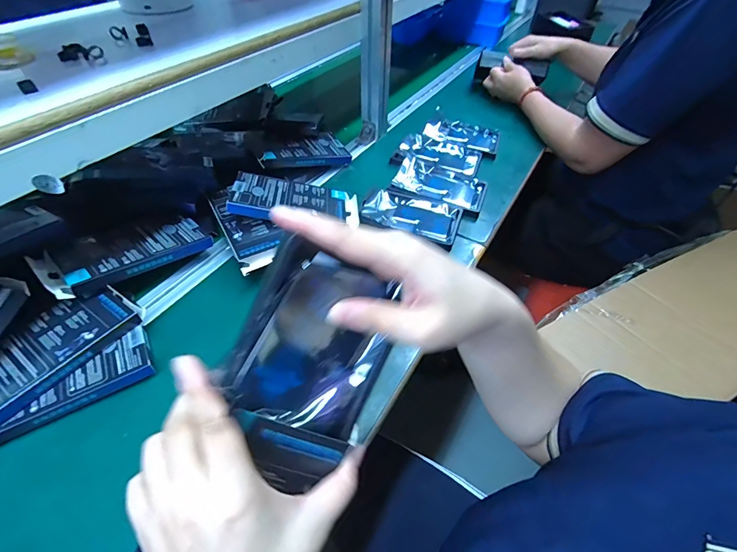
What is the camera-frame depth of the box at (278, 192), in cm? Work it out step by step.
Edges: (229, 190), (358, 215)
Actual size across the view ≈ 19.8 cm
Size in pixels = √((358 - 229)² + (215 - 190)²) = 131 px
Focal length ≈ 370 px
Depth = focal length × actual size / size in pixels = 370 × 19.8 / 131 = 55.9 cm
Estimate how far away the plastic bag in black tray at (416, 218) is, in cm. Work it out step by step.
Edges: (363, 201), (458, 228)
Actual size across the view ≈ 15.7 cm
Size in pixels = √((458 - 363)² + (228 - 201)²) = 99 px
Depth = focal length × actual size / size in pixels = 370 × 15.7 / 99 = 58.7 cm
